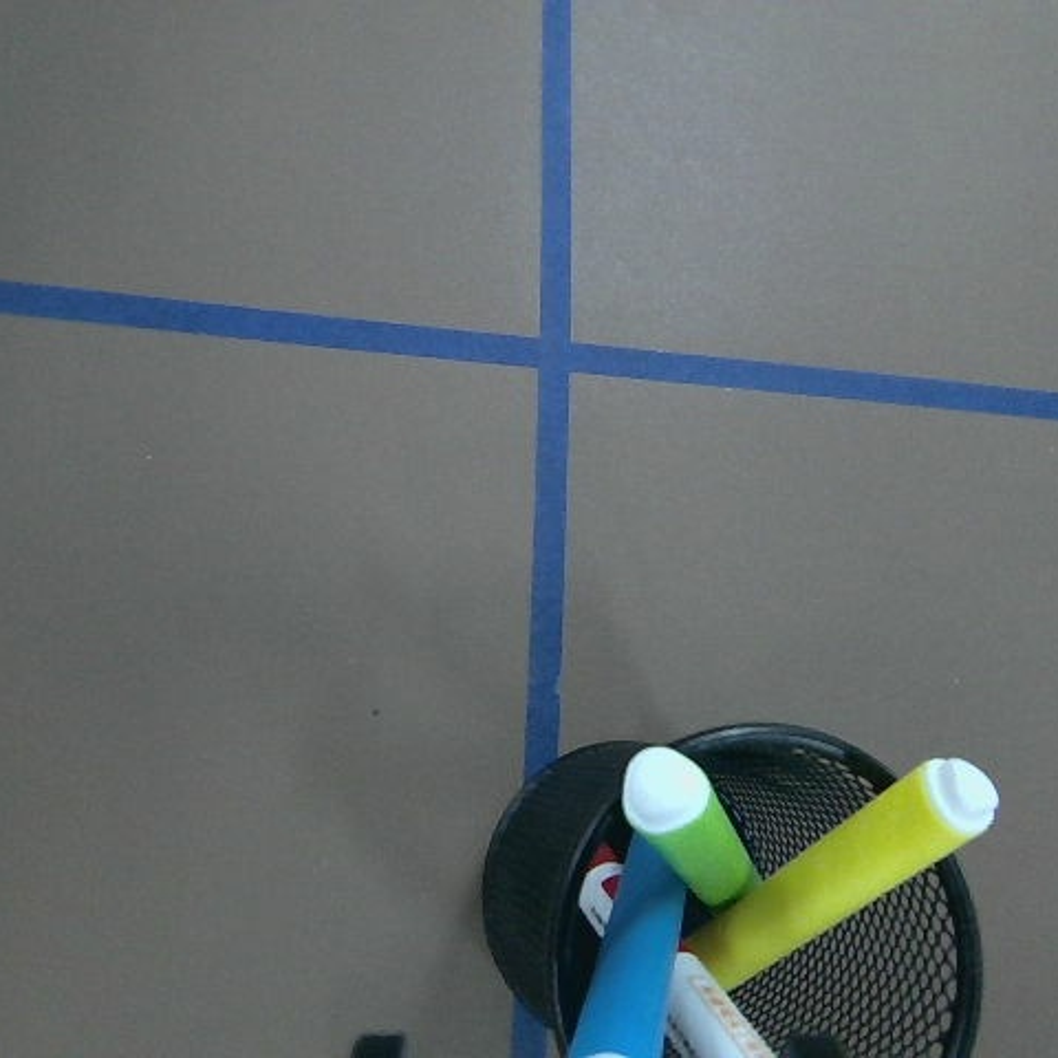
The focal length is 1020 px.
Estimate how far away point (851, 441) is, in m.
0.34
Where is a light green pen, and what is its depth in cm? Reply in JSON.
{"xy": [675, 814], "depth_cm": 17.9}
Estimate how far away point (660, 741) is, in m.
0.30
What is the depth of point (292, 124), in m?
0.32
